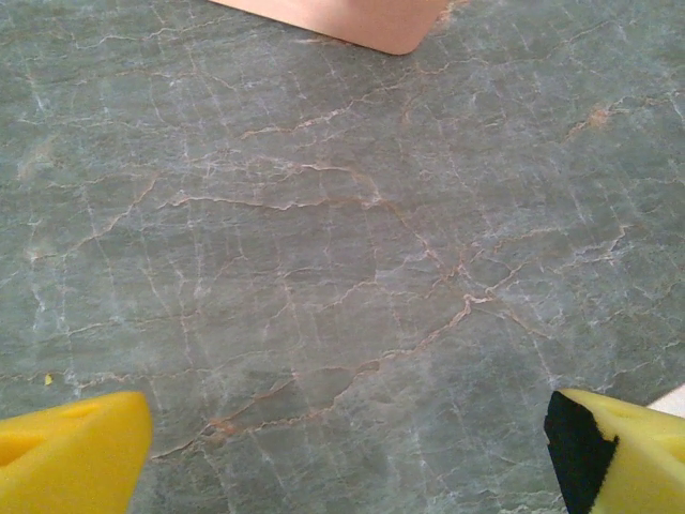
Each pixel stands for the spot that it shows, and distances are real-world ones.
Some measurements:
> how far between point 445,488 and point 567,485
About 10.1 cm apart.
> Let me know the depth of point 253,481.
About 16.3 cm from the camera.
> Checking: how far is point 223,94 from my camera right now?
That's 21.4 cm.
